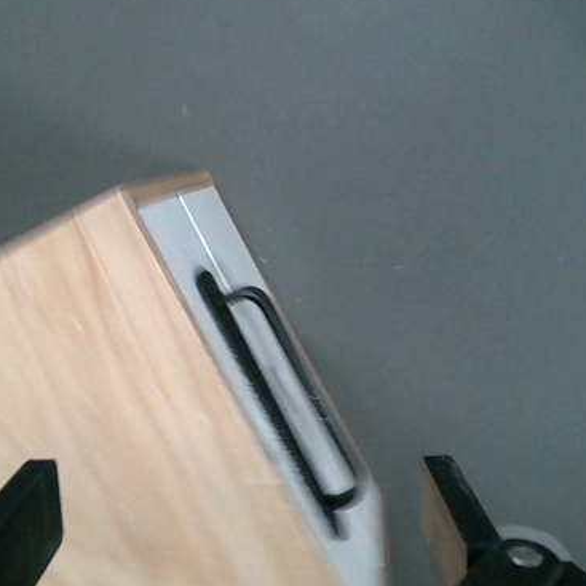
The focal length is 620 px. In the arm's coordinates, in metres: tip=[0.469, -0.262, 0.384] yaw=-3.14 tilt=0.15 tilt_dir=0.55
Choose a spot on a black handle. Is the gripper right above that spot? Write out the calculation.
Black handle: at (217, 300)
Going straight down, the gripper lands at: (327, 259)
Gap right in the picture ≈ -0.060 m
Gap up in the picture ≈ 0.000 m
Picture right, in the arm's axes = (cos(yaw), sin(yaw)) = (cos(-3.14), sin(-3.14)) = (-1.000, -0.002)
Picture up, in the arm's axes = (-sin(yaw), cos(yaw)) = (0.002, -1.000)
Move = gap right × picture right + gap up × picture up = -0.060 × (-1.000, -0.002) + 0.000 × (0.002, -1.000) = (0.060, 0.000) m
Goal = tip + move = (0.469, -0.262) + (0.060, 0.000) = (0.529, -0.262) m
Distance to move = √(0.060² + 0.000²) = 0.060 m
Lined up (within 0.02 m)? 0.060 ≥ 0.02, so no
